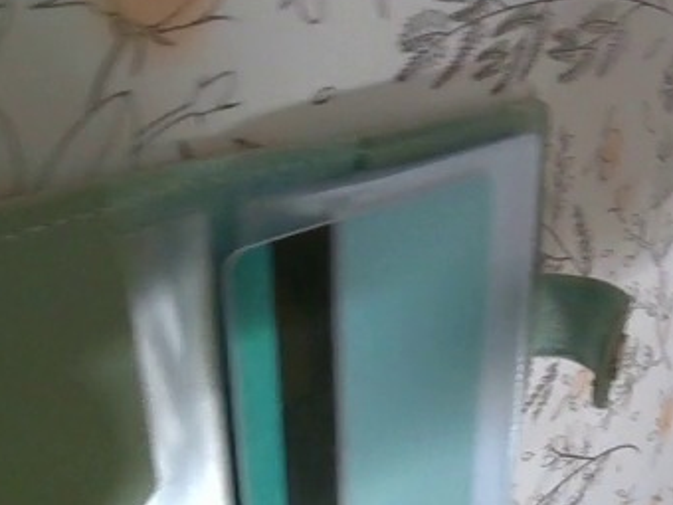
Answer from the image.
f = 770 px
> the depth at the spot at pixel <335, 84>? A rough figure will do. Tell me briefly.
About 12 centimeters from the camera.
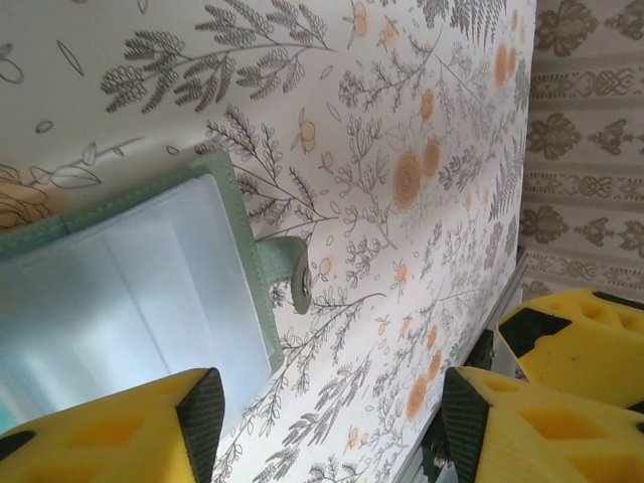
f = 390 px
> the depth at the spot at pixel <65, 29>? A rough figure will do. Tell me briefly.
About 10 centimeters from the camera.
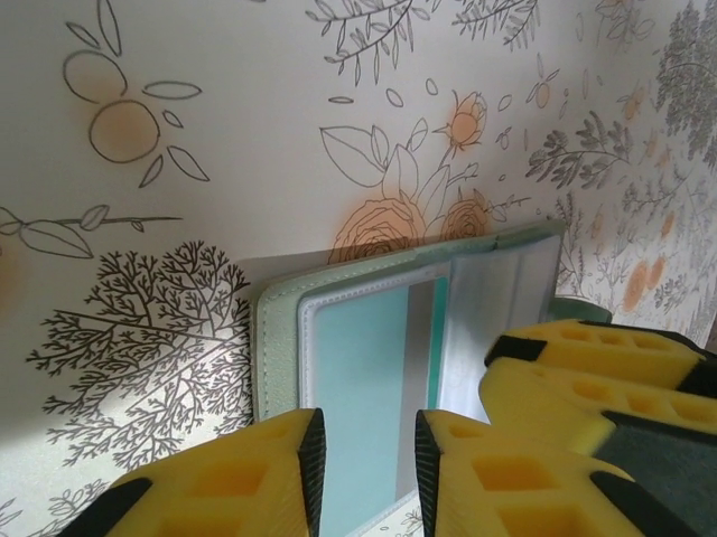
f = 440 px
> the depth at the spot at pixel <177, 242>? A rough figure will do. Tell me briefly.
About 10 centimeters from the camera.
